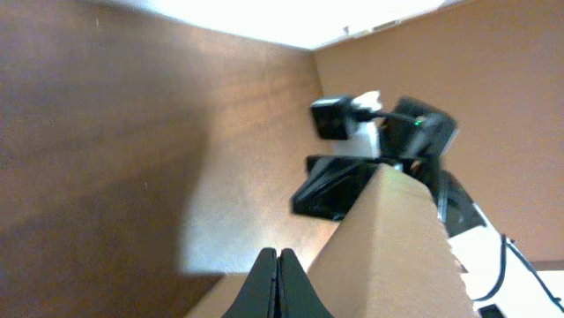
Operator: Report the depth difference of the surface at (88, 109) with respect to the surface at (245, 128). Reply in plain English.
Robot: Something like -8.2 inches.
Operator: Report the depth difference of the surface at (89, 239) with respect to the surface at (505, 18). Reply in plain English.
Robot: Something like -20.1 inches.
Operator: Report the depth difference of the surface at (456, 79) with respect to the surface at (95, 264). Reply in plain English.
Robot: Something like 22.7 inches.
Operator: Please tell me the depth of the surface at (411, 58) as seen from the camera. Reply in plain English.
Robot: The surface at (411, 58) sits about 31.3 inches away.
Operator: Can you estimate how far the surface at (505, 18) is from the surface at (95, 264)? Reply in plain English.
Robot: Approximately 37.6 inches.
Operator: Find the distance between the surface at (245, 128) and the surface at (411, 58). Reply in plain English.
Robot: Around 23.8 inches, point to point.
